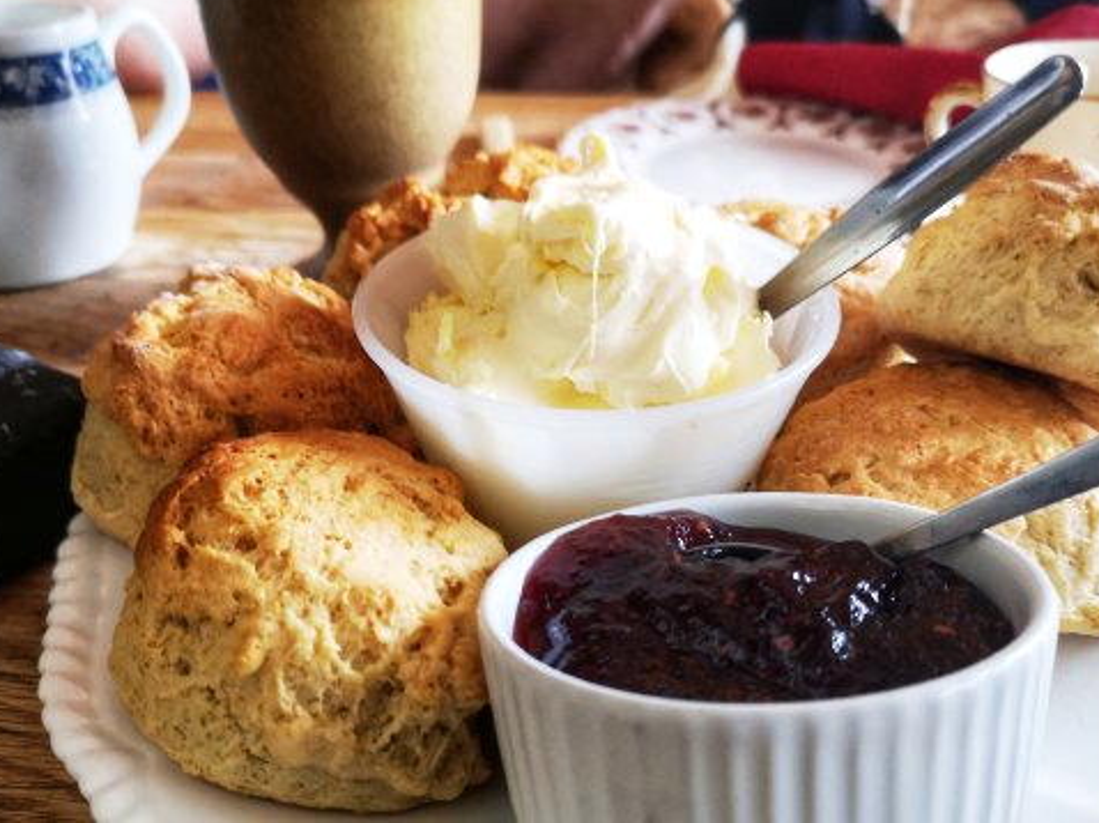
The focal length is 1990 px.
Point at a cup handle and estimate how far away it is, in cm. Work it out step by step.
Pixel: (168, 79)
Opposite edges: (136, 8), (171, 143)
Apparent span = sqrt((171 - 136)**2 + (143 - 8)**2) = 139 px
Actual span ~ 3.6 cm
Depth = focal length * actual span / apparent span = 1990 * 3.6 / 139 = 51.5 cm
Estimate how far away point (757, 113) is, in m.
0.596
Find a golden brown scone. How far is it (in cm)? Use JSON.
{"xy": [973, 456], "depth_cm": 32.9}
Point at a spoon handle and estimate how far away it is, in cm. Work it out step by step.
Pixel: (927, 180)
Opposite edges: (764, 306), (1079, 65)
Apparent span = sqrt((1079 - 764)**2 + (306 - 65)**2) = 397 px
Actual span ~ 6.6 cm
Depth = focal length * actual span / apparent span = 1990 * 6.6 / 397 = 33.1 cm
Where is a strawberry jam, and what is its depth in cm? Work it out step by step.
Pixel: (746, 614)
Opposite edges: (520, 601), (1012, 633)
Apparent span = sqrt((1012 - 520)**2 + (633 - 601)**2) = 493 px
Actual span ~ 7.0 cm
Depth = focal length * actual span / apparent span = 1990 * 7.0 / 493 = 28.3 cm
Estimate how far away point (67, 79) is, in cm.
46.9
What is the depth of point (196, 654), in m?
0.301
